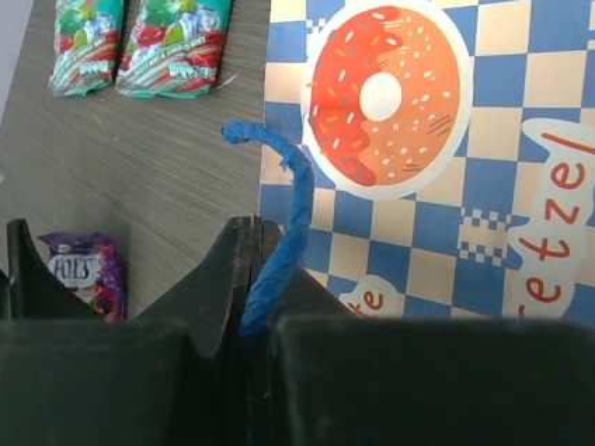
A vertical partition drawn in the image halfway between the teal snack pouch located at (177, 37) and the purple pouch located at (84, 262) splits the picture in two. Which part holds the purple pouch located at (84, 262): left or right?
left
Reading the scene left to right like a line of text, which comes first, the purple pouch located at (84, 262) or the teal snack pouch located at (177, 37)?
the purple pouch
